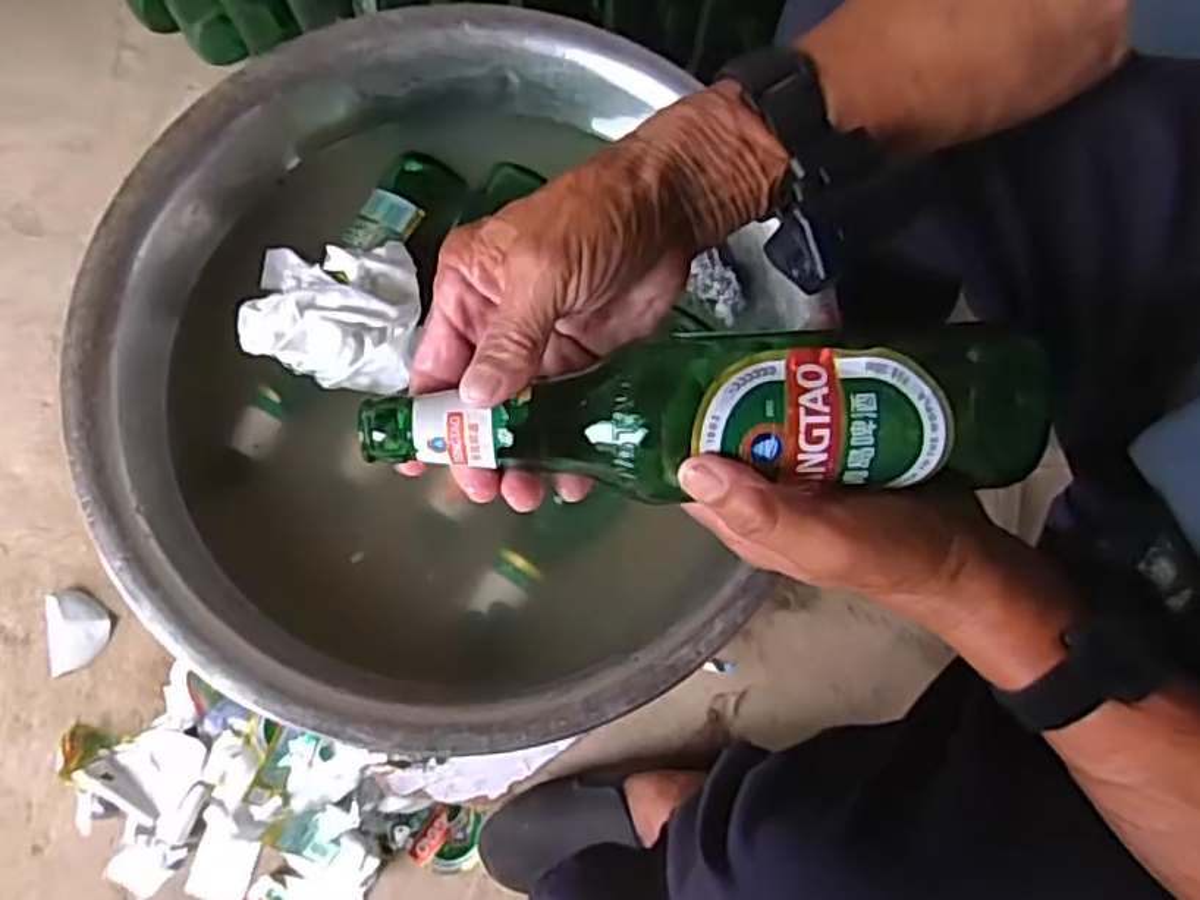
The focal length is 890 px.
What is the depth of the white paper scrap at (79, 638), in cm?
78.6
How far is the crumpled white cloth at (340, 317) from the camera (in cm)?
56.7
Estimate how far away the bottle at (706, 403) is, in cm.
34.7
